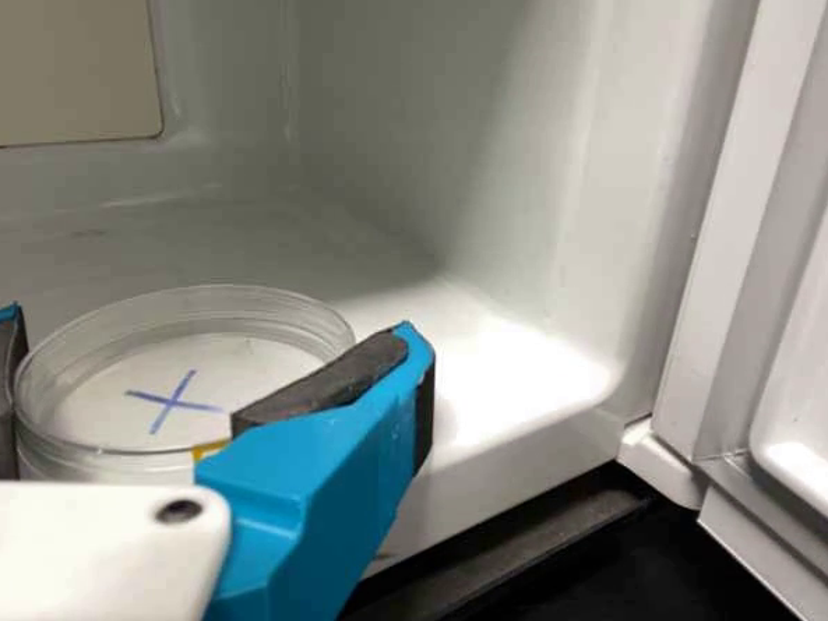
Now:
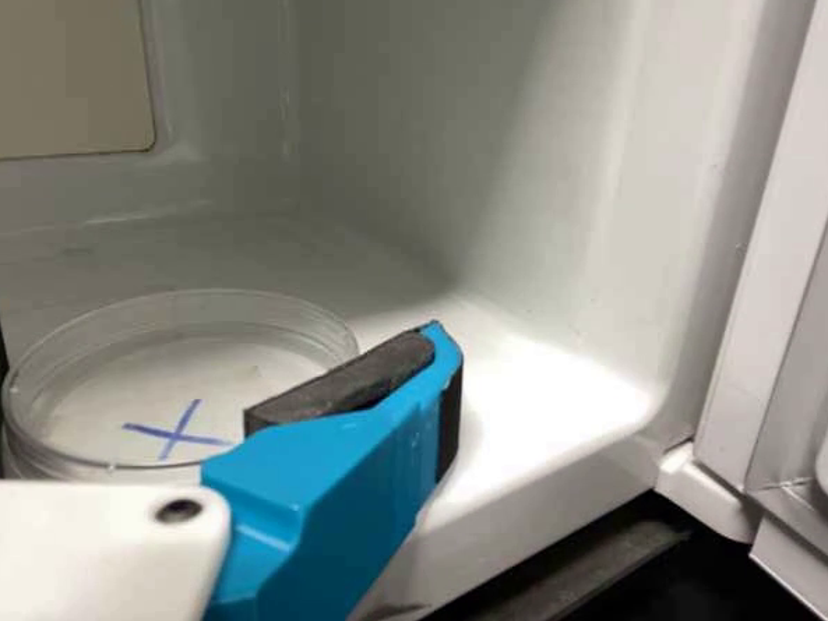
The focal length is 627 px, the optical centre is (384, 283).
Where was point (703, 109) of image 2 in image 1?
[655, 108]
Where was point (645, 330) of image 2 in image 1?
[607, 312]
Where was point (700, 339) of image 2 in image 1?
[656, 321]
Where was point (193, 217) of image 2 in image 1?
[198, 200]
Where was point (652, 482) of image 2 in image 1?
[614, 453]
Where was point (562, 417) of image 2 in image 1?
[527, 391]
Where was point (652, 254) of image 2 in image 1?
[612, 242]
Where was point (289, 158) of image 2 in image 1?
[291, 144]
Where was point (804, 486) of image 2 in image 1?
[742, 456]
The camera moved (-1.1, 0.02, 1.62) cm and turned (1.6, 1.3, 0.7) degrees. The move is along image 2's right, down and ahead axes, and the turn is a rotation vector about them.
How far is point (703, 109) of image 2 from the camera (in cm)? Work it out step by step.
Same point in image 1: (655, 108)
Lens distortion: small
Without the rotation = (655, 108) rotated by (-1.6, -1.3, -0.7) degrees = (634, 125)
Shift in x = 634 − 703 = -69 px
Pixels from centre = 634 − 384 = 250 px
Depth = (focal length × move right − pixels from centre × move ahead) / shift = (627 × (-1.1) − 250 × 1.62) / (-69) = (-689.7 − 405) / (-69) = -1094.7 / (-69) = 15.9 cm
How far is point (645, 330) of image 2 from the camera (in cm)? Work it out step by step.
Same point in image 1: (607, 312)
Lens distortion: small
Without the rotation = (607, 312) rotated by (-1.6, -1.3, -0.7) degrees = (592, 327)
Shift in x = 592 − 645 = -53 px
Pixels from centre = 592 − 384 = 208 px
Depth = (focal length × move right − pixels from centre × move ahead) / shift = (627 × (-1.1) − 208 × 1.62) / (-53) = (-689.7 − 336.96) / (-53) = -1026.66 / (-53) = 19.4 cm
